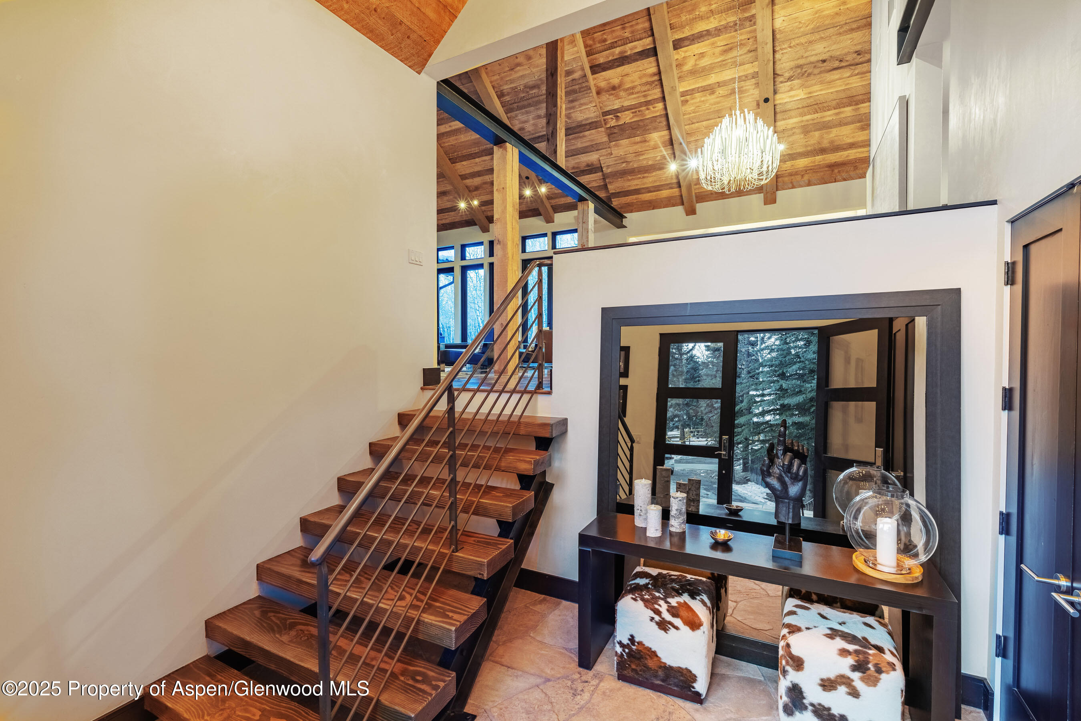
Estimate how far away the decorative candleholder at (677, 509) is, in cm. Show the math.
Opposite edges: (677, 491), (677, 531)
True span ≈ 22.8 cm
Span in pixels = 531 − 491 = 40 px
Focal length ≈ 480 px
Depth = focal length × true span / span in pixels = 480 × 22.8 / 40 = 273.6 cm
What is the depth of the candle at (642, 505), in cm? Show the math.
Opposite edges: (642, 478), (642, 527)
True span ≈ 28.1 cm
Span in pixels = 527 − 478 = 49 px
Depth = focal length × true span / span in pixels = 480 × 28.1 / 49 = 275.3 cm
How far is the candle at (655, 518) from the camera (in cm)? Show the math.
Opposite edges: (654, 504), (654, 537)
True span ≈ 18.2 cm
Span in pixels = 537 − 504 = 33 px
Depth = focal length × true span / span in pixels = 480 × 18.2 / 33 = 264.7 cm
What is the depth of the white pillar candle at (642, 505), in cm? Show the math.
Opposite edges: (642, 478), (642, 526)
True span ≈ 28.0 cm
Span in pixels = 526 − 478 = 48 px
Depth = focal length × true span / span in pixels = 480 × 28.0 / 48 = 280.0 cm
